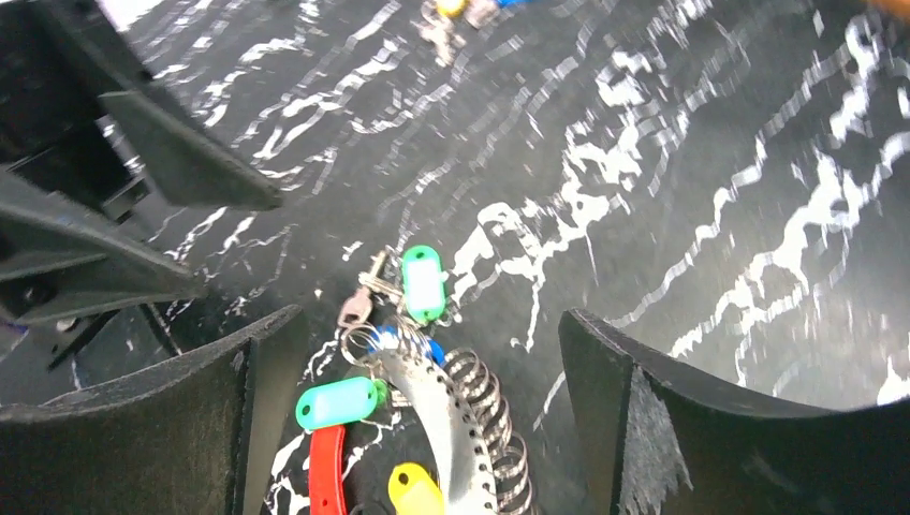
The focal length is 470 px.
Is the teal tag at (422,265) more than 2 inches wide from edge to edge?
no
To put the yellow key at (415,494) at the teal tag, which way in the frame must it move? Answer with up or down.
up
